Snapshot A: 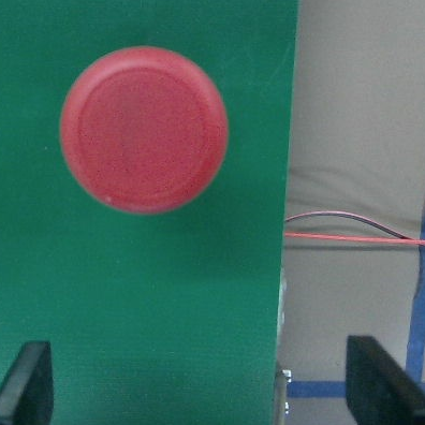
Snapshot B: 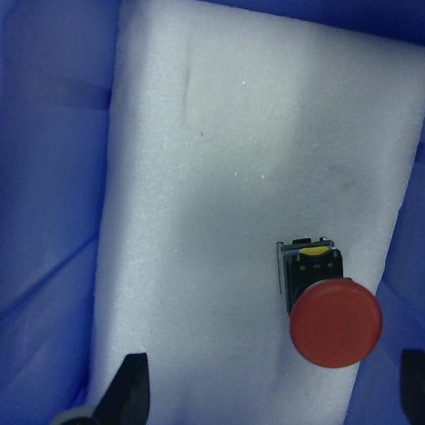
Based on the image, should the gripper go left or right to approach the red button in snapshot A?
Left
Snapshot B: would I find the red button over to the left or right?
Right
